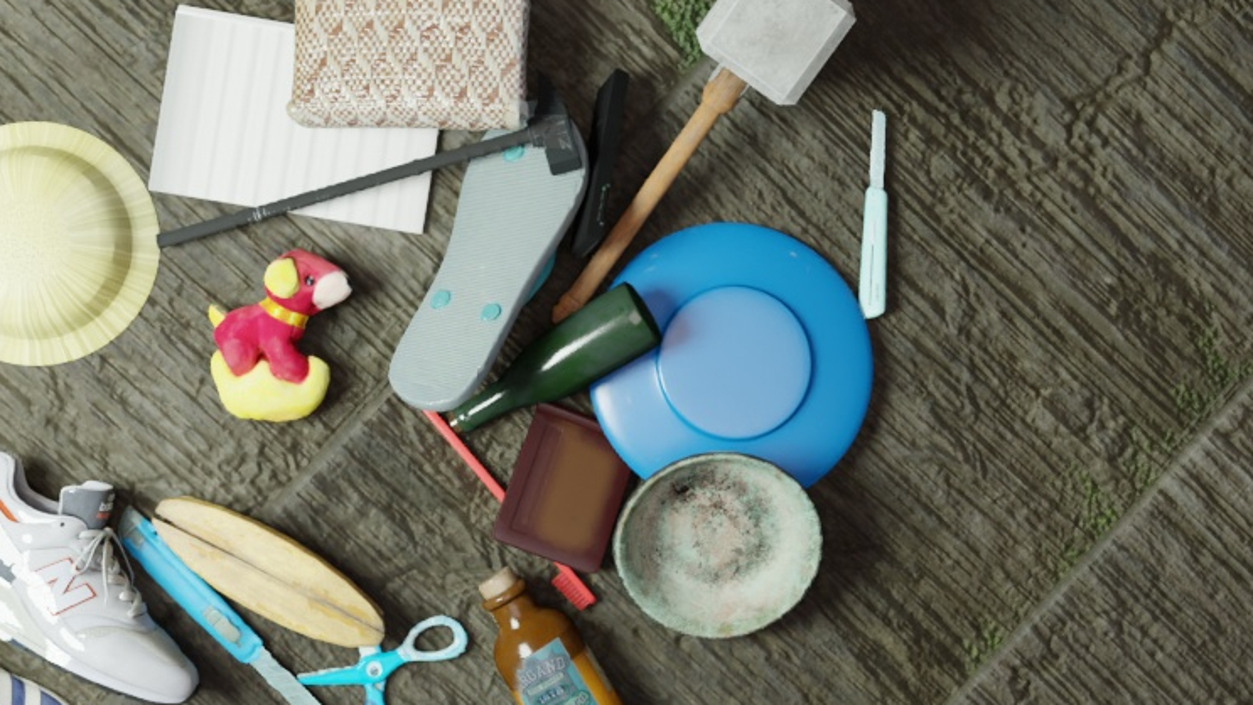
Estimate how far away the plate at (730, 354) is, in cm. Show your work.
Edges: (591, 387), (873, 386)
Actual size ≈ 21.8 cm
Apparent size = √((873 - 591)² + (387 - 386)²) = 282 px
Focal length ≈ 1550 px
Depth = focal length × actual size / apparent size = 1550 × 21.8 / 282 = 119.8 cm
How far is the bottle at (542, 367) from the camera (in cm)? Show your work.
Edges: (450, 422), (648, 309)
Actual size ≈ 17.3 cm
Apparent size = √((648 - 450)² + (422 - 309)²) = 228 px
Depth = focal length × actual size / apparent size = 1550 × 17.3 / 228 = 117.6 cm
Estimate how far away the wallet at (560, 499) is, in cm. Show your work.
Edges: (593, 420), (544, 558)
Actual size ≈ 11.2 cm
Apparent size = √((593 - 544)² + (558 - 420)²) = 146 px
Depth = focal length × actual size / apparent size = 1550 × 11.2 / 146 = 118.9 cm
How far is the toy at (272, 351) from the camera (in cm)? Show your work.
Edges: (291, 249), (290, 421)
Actual size ≈ 13.0 cm
Apparent size = √((291 - 290)² + (421 - 249)²) = 172 px
Depth = focal length × actual size / apparent size = 1550 × 13.0 / 172 = 117.2 cm
